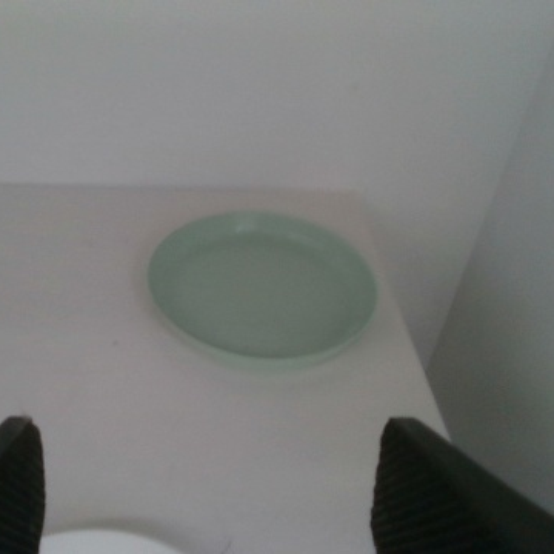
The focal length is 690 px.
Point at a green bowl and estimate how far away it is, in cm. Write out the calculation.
Pixel: (265, 288)
Opposite edges: (165, 238), (358, 330)
Apparent size = sqrt((358 - 165)**2 + (330 - 238)**2) = 214 px
Real size ~ 18.1 cm
Distance = focal length * real size / apparent size = 690 * 18.1 / 214 = 58.4 cm
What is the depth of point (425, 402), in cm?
50.4
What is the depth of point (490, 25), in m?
0.610
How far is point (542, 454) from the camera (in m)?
0.637
